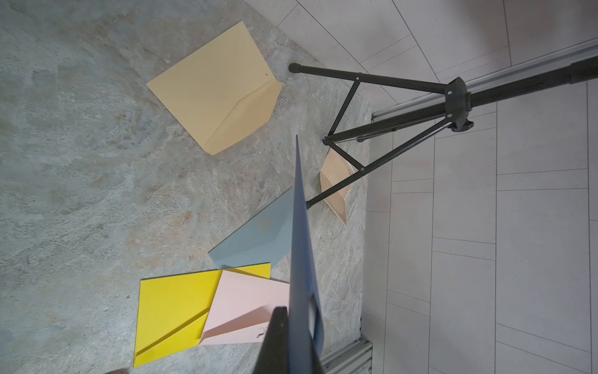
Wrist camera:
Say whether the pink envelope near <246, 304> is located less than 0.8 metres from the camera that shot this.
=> Yes.
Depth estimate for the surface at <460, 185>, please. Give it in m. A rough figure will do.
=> 0.56
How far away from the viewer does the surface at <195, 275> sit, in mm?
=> 331
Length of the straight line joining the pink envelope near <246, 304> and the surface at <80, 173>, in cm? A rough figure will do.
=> 30
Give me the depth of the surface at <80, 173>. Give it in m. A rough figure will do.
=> 0.25
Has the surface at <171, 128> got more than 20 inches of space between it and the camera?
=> No.
